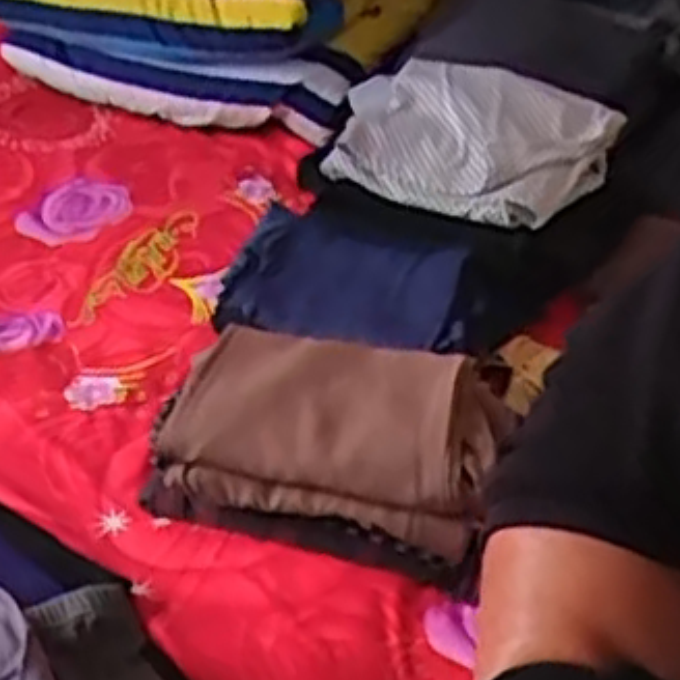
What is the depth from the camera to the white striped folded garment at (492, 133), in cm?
132.8
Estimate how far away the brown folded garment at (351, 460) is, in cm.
110.6
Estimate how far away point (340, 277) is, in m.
1.230
